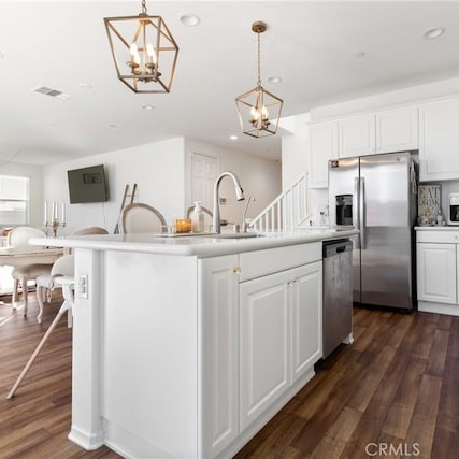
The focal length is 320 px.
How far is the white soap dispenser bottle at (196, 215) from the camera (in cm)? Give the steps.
Opposite edges: (196, 201), (197, 232)
Physical size ≈ 23.4 cm
Size in the image = √((197 − 196)² + (232 − 201)²) = 31 px
Depth = focal length × physical size ÷ size in the image = 320 × 23.4 ÷ 31 = 241.5 cm
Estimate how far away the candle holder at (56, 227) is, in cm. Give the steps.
Opposite edges: (44, 225), (66, 225)
Physical size ≈ 19.3 cm
Size in the image = 66 − 44 = 22 px
Depth = focal length × physical size ÷ size in the image = 320 × 19.3 ÷ 22 = 280.7 cm
